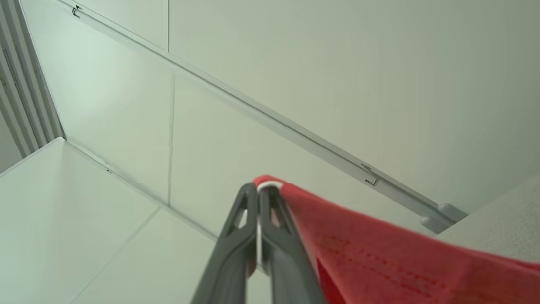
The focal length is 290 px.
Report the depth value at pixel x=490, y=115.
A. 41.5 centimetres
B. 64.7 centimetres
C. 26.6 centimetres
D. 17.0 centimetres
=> B
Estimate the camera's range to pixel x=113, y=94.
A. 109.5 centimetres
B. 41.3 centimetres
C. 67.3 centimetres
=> A
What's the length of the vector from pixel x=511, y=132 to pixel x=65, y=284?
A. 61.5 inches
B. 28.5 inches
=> A
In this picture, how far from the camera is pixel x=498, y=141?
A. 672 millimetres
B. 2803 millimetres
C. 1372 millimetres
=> A
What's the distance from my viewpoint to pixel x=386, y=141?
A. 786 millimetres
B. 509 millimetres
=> A
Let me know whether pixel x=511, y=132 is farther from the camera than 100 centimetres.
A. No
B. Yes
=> A
